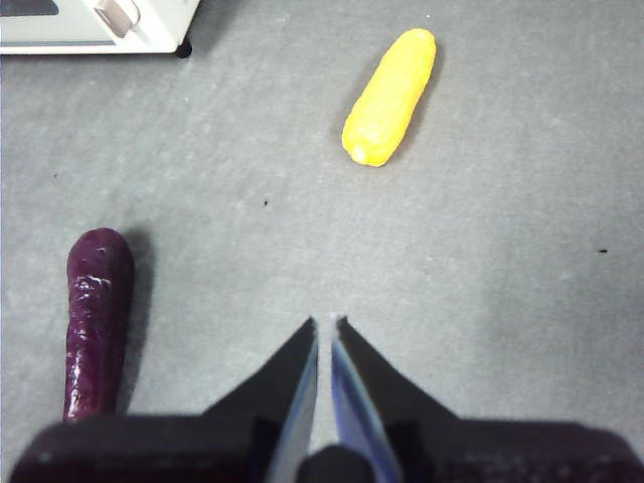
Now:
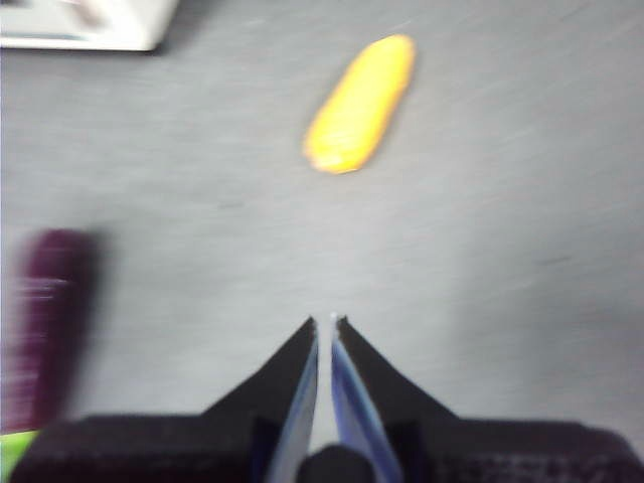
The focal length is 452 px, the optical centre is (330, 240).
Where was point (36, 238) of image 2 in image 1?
[77, 237]
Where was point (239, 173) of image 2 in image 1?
[272, 170]
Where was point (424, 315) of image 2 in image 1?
[460, 305]
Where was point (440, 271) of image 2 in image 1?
[475, 261]
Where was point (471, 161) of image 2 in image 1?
[502, 151]
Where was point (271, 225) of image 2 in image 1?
[305, 221]
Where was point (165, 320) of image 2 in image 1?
[207, 315]
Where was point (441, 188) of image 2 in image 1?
[472, 179]
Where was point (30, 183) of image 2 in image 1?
[69, 186]
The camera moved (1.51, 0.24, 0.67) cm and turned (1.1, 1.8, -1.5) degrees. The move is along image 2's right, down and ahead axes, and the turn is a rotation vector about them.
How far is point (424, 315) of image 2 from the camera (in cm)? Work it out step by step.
In image 1: (460, 305)
Lens distortion: small
With the camera's turn undone = (460, 305) rotated by (-1.1, -1.8, 1.5) degrees = (443, 316)
Parallax in x = 443 − 424 = 19 px
Pixels from centre = 443 − 330 = 113 px
Depth = (focal length × move right − pixels from centre × move ahead) / parallax = (452 × 1.51 − 113 × 0.67) / 19 = (682.52 − 75.71) / 19 = 606.81 / 19 = 31.9 cm
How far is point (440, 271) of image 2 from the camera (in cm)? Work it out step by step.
In image 1: (475, 261)
Lens distortion: small
With the camera's turn undone = (475, 261) rotated by (-1.1, -1.8, 1.5) degrees = (459, 273)
Parallax in x = 459 − 440 = 19 px
Pixels from centre = 459 − 330 = 129 px
Depth = (focal length × move right − pixels from centre × move ahead) / parallax = (452 × 1.51 − 129 × 0.67) / 19 = (682.52 − 86.43) / 19 = 596.09 / 19 = 31.4 cm
